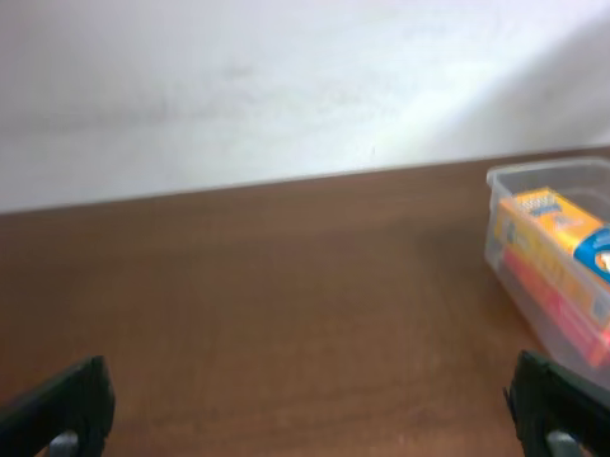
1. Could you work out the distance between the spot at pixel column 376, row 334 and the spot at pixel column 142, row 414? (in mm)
Around 209 millimeters.
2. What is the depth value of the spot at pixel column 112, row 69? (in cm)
Around 53.9 centimeters.
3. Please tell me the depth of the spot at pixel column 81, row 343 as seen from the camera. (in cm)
Around 40.6 centimeters.
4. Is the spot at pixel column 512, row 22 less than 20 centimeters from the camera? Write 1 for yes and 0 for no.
0
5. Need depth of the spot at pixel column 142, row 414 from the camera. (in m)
Around 0.334 meters.
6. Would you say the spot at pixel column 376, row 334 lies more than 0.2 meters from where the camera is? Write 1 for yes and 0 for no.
1
